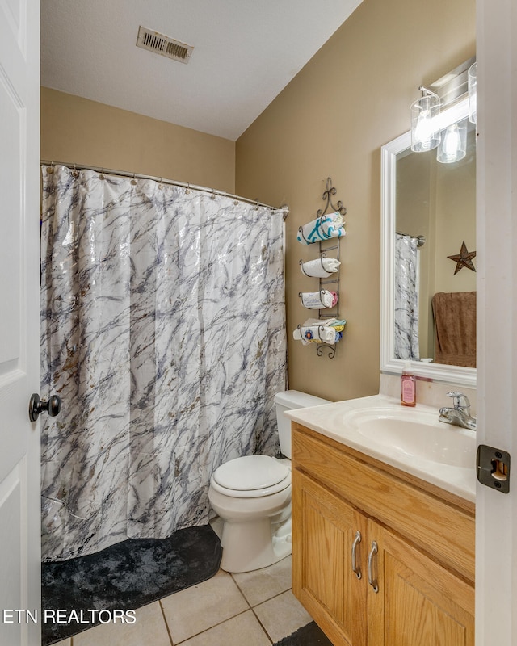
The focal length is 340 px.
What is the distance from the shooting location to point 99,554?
1704mm

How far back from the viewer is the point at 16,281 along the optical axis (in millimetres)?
763

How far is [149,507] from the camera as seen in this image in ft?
5.91

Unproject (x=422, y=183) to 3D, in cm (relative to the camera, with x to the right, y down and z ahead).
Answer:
(67, -57, 141)

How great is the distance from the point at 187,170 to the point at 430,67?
5.96 feet

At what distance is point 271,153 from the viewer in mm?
2395

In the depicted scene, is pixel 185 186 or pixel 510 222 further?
pixel 185 186

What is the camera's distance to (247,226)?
2.13 metres

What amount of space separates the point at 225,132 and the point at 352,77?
129 centimetres

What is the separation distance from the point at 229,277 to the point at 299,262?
45cm

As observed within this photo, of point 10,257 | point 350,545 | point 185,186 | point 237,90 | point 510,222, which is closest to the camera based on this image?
point 510,222

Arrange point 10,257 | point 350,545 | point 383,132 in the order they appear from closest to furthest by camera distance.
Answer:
point 10,257
point 350,545
point 383,132

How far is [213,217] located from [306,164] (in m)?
0.64

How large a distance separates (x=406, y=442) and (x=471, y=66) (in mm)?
1340

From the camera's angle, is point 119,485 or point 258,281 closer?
point 119,485

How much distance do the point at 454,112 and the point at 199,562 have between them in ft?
7.27

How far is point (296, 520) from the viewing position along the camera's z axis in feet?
4.36

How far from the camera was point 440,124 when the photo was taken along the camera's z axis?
1.31m

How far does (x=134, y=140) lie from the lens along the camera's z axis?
8.07 feet

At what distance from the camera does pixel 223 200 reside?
204 cm

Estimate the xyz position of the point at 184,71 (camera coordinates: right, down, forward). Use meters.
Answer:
(-0.45, -1.55, 2.10)

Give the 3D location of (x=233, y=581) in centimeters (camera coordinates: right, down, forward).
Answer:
(-11, 117, 154)
